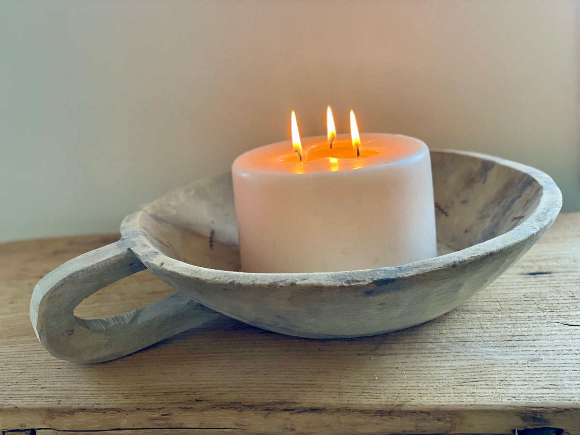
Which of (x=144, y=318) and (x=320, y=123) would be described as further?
(x=320, y=123)

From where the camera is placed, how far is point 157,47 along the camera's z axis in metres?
0.59

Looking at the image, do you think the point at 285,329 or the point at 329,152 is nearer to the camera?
the point at 285,329

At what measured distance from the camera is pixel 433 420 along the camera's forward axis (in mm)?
323

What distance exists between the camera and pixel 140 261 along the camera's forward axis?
360 mm

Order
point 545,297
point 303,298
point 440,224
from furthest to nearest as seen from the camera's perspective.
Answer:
point 440,224, point 545,297, point 303,298

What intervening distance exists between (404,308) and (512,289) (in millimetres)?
186

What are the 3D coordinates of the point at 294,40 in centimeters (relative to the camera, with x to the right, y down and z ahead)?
(1, -21, 58)

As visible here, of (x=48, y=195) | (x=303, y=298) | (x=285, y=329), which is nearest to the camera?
(x=303, y=298)

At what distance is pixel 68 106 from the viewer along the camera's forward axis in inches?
24.5

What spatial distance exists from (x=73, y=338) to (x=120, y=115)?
34 cm

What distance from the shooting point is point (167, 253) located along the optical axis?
1.40ft

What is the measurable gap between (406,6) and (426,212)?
27 centimetres

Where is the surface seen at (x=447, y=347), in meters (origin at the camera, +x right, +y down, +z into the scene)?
(0.12, 0.10, 0.37)

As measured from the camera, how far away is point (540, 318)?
1.31 feet

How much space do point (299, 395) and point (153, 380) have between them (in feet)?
0.38

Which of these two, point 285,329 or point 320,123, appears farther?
point 320,123

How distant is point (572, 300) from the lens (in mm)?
418

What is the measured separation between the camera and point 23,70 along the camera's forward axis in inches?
24.1

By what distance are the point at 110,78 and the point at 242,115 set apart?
0.56 ft

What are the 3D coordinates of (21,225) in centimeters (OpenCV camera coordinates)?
(-38, 1, 69)

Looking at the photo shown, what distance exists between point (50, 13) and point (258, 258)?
41 cm

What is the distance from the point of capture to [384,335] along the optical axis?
1.29 feet
